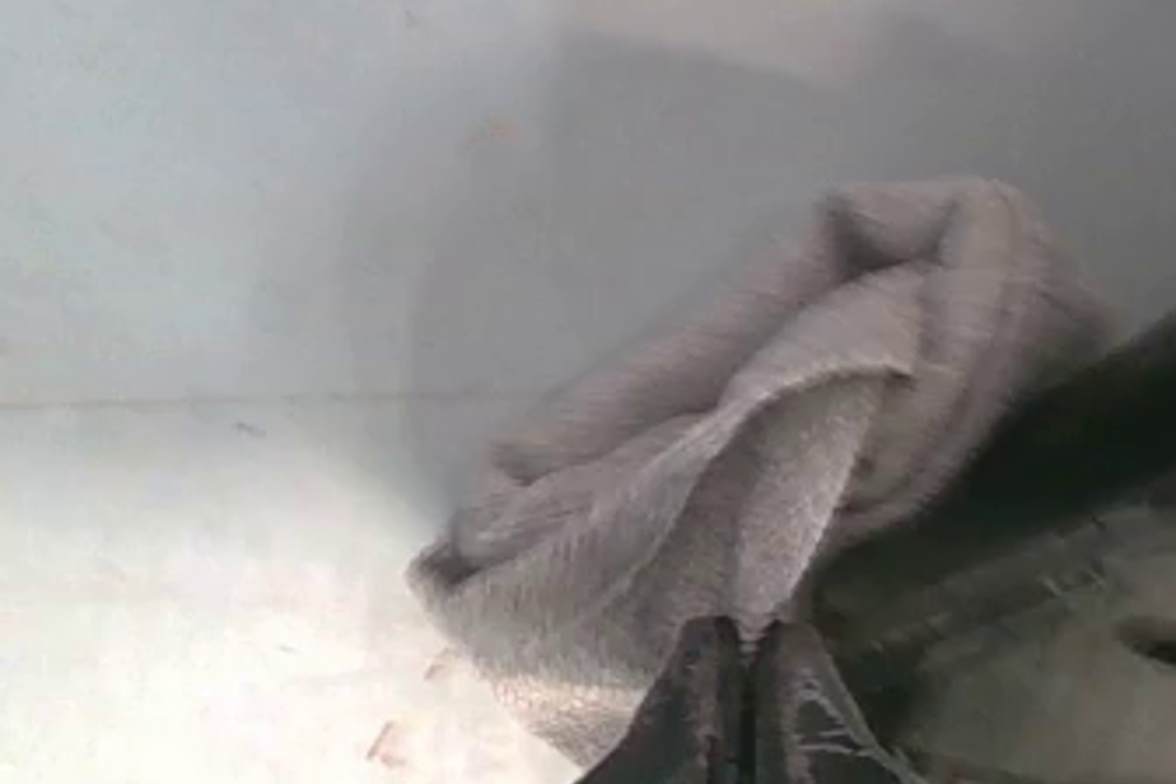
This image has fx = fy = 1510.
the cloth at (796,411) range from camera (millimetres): 150
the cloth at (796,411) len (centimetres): 8
